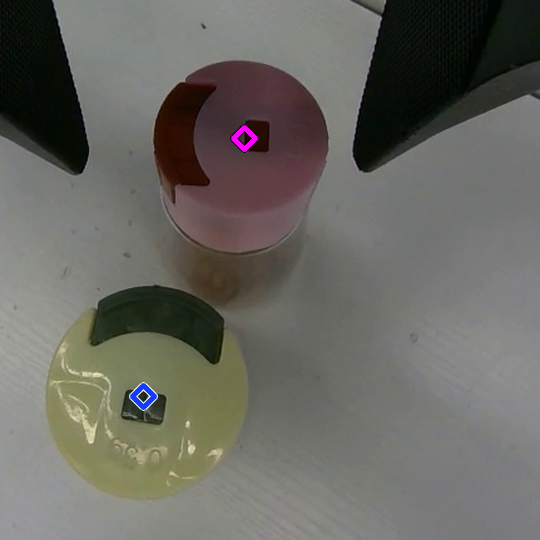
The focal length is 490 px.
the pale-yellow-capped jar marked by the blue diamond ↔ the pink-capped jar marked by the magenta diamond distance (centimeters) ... 6.7
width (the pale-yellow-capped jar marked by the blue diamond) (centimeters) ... 4.5
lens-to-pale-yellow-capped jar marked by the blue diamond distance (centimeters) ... 10.7
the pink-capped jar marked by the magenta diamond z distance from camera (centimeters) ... 12.8
